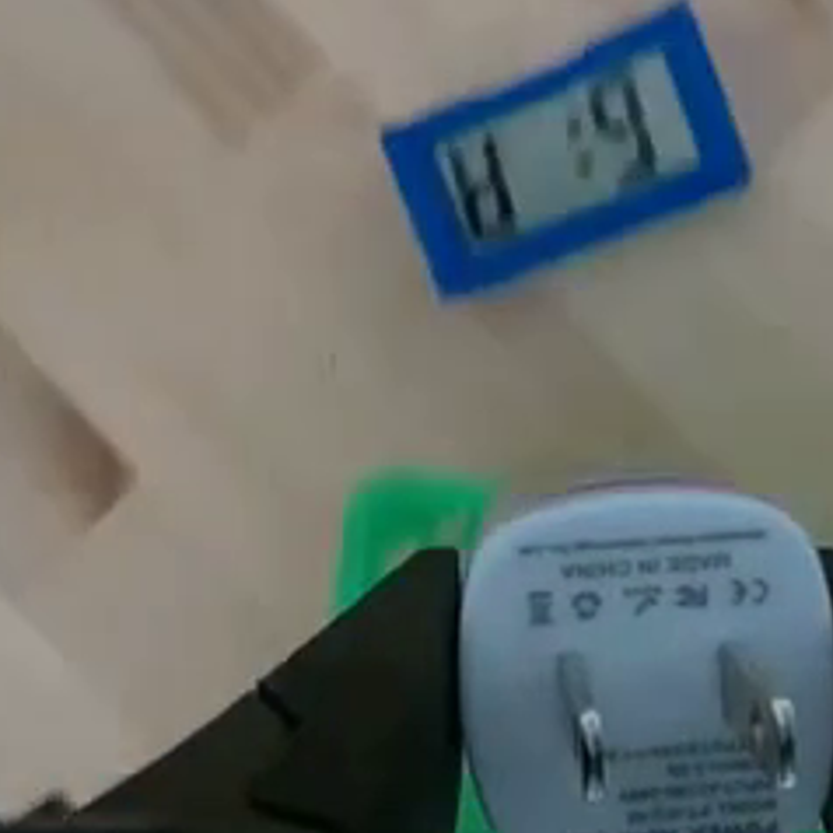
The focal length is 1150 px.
[request] What distance separates the green tray from the camera?
1: 40.2 centimetres
2: 20.2 centimetres
[reply] 2
[request] Teleop here, how wide is the blue digital clock so I can set the jaws?
1: 7.0 centimetres
2: 14.8 centimetres
3: 3.3 centimetres
[reply] 3
[request] Which is nearer to us in this shot, the blue digital clock or the white plug adapter?
1: the white plug adapter
2: the blue digital clock
[reply] 1
[request] How long is the blue digital clock, measured along its longest visible side?
1: 22.1 centimetres
2: 6.3 centimetres
3: 11.8 centimetres
[reply] 2
